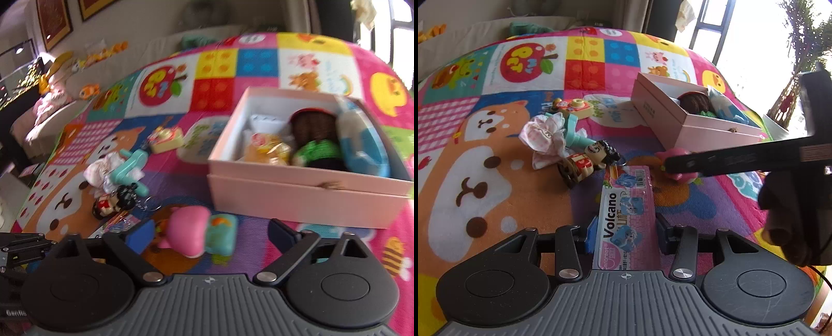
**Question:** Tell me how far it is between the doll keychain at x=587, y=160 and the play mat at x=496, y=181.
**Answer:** 0.104 m

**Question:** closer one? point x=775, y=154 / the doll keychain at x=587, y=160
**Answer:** Point x=775, y=154

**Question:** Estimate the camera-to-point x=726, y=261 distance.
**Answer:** 0.063 m

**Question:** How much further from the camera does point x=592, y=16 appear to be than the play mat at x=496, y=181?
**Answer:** 0.812 m

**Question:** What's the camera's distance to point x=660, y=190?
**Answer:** 0.219 m

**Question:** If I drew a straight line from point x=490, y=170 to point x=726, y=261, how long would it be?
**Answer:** 0.228 m

